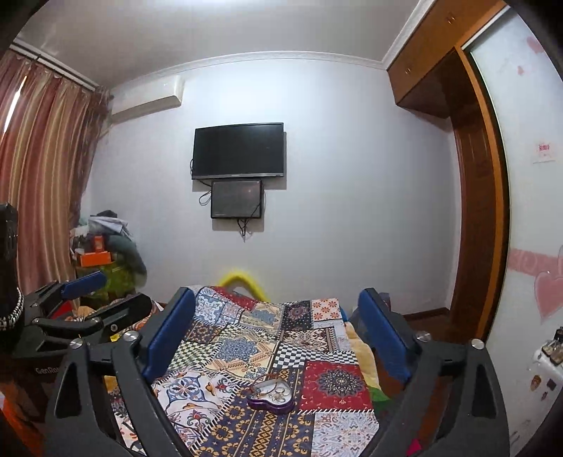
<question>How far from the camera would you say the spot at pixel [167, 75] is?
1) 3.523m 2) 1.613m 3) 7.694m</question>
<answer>2) 1.613m</answer>
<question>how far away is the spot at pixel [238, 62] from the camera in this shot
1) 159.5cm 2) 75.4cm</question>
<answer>1) 159.5cm</answer>
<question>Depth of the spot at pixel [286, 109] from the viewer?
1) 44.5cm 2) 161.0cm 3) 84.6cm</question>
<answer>2) 161.0cm</answer>
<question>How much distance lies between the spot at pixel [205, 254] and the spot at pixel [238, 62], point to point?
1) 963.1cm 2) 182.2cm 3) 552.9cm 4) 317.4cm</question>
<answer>2) 182.2cm</answer>
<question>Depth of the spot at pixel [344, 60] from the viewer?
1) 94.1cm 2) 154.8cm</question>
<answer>2) 154.8cm</answer>
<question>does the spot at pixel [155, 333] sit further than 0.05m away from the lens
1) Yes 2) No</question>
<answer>1) Yes</answer>
